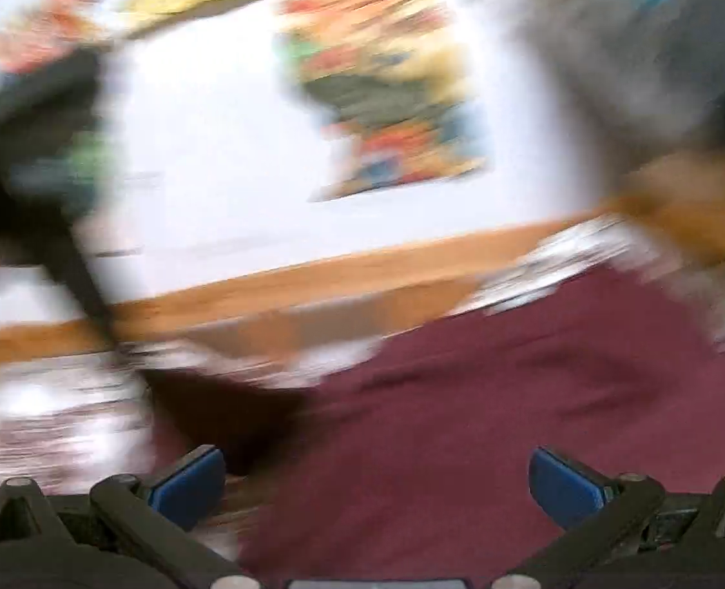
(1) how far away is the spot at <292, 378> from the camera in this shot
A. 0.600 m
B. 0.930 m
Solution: A.
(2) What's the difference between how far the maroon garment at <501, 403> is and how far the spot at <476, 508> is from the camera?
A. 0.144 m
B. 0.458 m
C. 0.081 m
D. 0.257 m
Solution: C.
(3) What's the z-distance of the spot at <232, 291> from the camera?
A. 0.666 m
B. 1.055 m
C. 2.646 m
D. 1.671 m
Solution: A.
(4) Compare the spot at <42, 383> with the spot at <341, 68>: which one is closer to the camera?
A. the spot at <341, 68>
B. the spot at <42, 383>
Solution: B.
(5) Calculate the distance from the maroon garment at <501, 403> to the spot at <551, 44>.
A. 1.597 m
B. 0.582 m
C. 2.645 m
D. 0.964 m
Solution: B.
